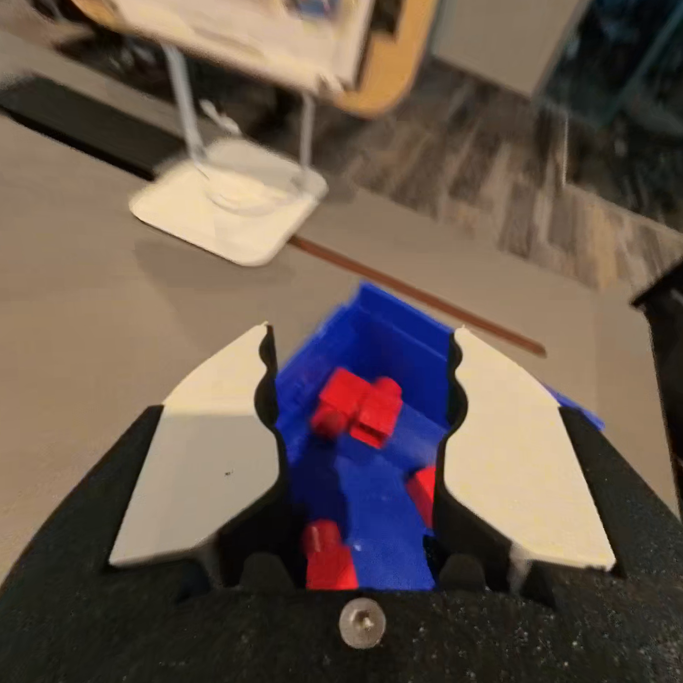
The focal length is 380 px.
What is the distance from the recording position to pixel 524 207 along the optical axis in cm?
205.0

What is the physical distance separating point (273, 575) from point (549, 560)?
0.139ft

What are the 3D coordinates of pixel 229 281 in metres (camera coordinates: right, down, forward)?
(-0.118, -0.062, 0.424)

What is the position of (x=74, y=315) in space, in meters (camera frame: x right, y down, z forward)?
(-0.241, -0.022, 0.364)

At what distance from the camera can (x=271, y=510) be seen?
6.8cm

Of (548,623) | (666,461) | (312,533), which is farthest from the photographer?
(666,461)

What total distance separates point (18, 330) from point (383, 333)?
1.026 feet

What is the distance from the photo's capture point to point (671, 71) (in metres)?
2.28

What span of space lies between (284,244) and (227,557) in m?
0.45

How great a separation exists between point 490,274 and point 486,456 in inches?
19.46

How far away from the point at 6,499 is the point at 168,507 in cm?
29.0

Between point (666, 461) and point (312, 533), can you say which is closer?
point (312, 533)

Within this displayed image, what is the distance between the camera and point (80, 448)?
29.5 centimetres

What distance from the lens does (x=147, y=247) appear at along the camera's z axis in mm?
432

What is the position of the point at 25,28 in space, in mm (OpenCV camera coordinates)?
(-1567, -1556, 2099)

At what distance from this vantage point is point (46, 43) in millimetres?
2033

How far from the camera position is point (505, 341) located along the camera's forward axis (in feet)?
1.47

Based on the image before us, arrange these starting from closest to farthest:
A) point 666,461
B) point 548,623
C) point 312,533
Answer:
point 548,623 < point 312,533 < point 666,461

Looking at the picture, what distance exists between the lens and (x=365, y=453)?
328 millimetres

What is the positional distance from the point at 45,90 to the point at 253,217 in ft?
1.20

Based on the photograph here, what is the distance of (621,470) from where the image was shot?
2.74 inches

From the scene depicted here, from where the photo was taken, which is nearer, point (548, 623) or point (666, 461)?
point (548, 623)
